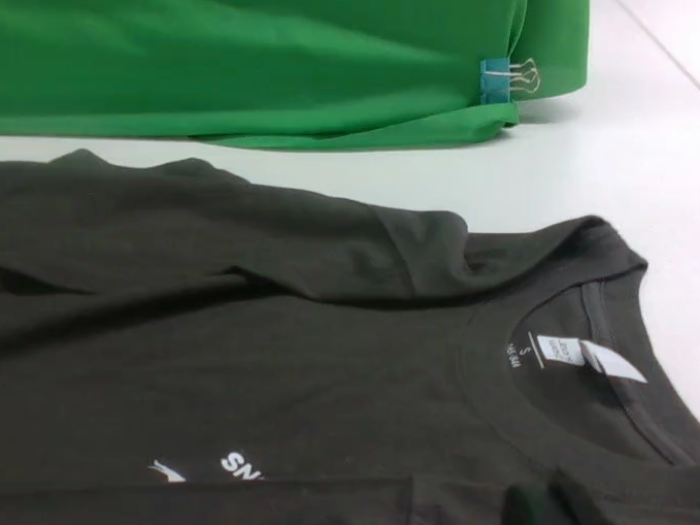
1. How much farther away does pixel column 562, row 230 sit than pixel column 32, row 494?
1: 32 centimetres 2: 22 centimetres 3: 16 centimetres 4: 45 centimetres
3
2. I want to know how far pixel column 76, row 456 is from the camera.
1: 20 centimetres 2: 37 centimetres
2
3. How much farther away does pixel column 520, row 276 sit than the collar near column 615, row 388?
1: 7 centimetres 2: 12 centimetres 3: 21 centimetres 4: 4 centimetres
1
